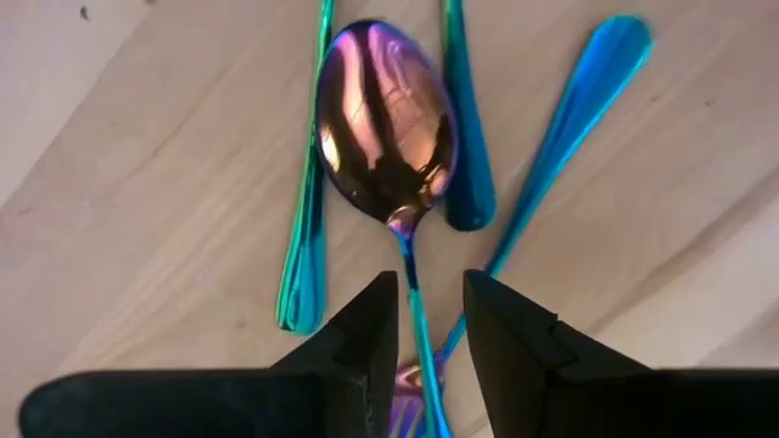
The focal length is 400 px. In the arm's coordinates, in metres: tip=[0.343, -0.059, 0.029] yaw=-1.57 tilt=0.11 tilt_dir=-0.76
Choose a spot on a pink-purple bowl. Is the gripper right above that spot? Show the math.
Pink-purple bowl: pixel (386, 122)
Going straight down, the gripper lands at: (414, 252)
Offset right in the image: about -0.010 m
Offset up in the image: about 0.046 m
Image right, in the arm's axes = (cos(yaw), sin(yaw)) = (cos(-1.57), sin(-1.57)) = (0.001, -1.000)
Image up, in the arm's axes = (-sin(yaw), cos(yaw)) = (1.000, 0.001)
Move = offset right * image right + offset up * image up = -0.010 * (0.001, -1.000) + 0.046 * (1.000, 0.001) = (0.046, 0.010) m
Target = tip + move = (0.343, -0.059) + (0.046, 0.010) = (0.389, -0.049) m
Length of the move = sqrt(0.046^2 + 0.010^2) = 0.047 m
Lined up (within 0.02 m)? 0.047 >= 0.02, so no
